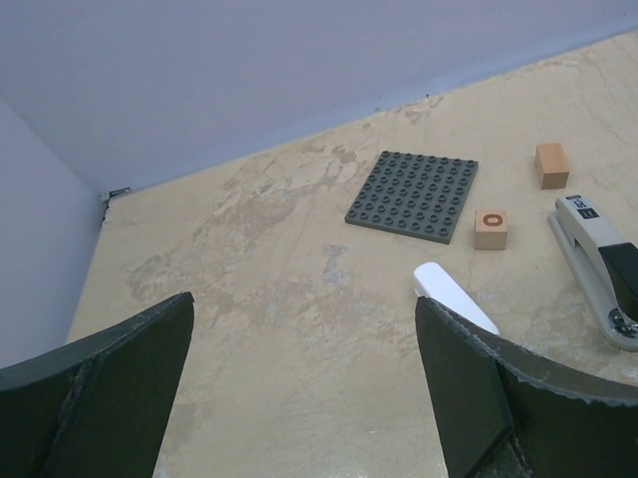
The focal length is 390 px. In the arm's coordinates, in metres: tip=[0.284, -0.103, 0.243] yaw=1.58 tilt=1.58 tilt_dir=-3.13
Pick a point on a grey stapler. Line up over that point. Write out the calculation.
Grey stapler: pixel (603, 261)
Spot straight below the gripper: (390, 454)
Gap right in the image: about 0.197 m
Gap up in the image: about 0.118 m
Image right, in the arm's axes = (cos(yaw), sin(yaw)) = (cos(1.58), sin(1.58)) = (-0.009, 1.000)
Image up, in the arm's axes = (-sin(yaw), cos(yaw)) = (-1.000, -0.009)
Move = gap right * image right + gap up * image up = 0.197 * (-0.009, 1.000) + 0.118 * (-1.000, -0.009) = (-0.120, 0.196) m
Goal = tip + move = (0.284, -0.103) + (-0.120, 0.196) = (0.164, 0.093) m
Length of the move = sqrt((-0.120)^2 + 0.196^2) = 0.230 m
Lined up before moving (within 0.02 m)? 0.230 >= 0.02, so no
